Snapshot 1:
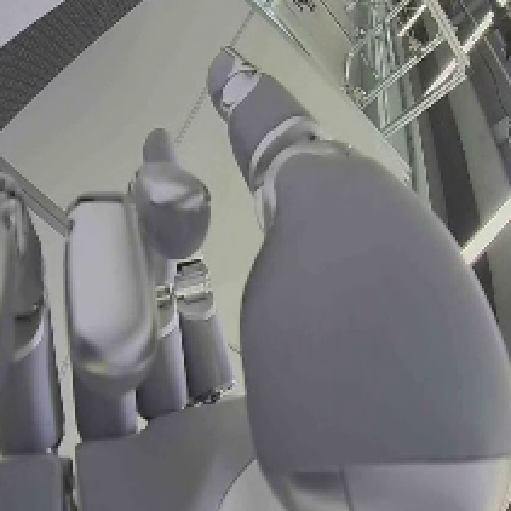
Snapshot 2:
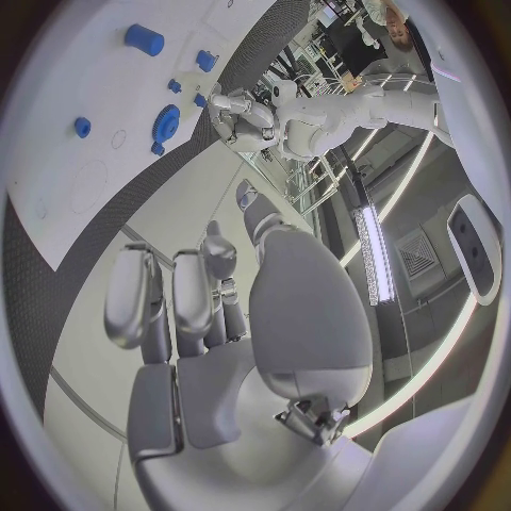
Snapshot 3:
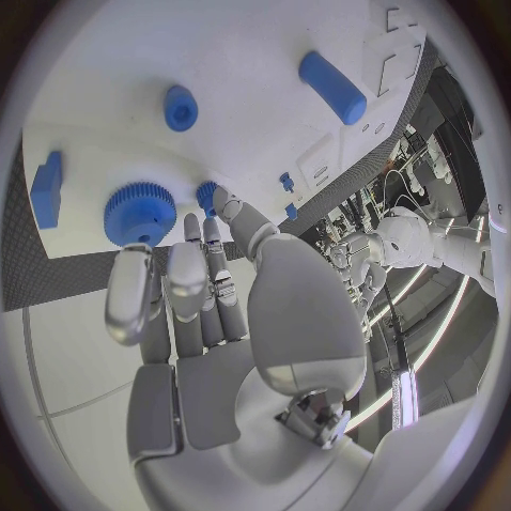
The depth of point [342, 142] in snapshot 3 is 0.16 metres.
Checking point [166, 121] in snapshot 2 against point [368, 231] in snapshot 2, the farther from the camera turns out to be point [368, 231] in snapshot 2.
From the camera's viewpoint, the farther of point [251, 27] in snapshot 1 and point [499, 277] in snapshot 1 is point [499, 277] in snapshot 1.
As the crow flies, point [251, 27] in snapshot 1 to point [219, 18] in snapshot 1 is 0.14 metres.
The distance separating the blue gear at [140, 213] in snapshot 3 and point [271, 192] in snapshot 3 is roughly 0.17 metres.
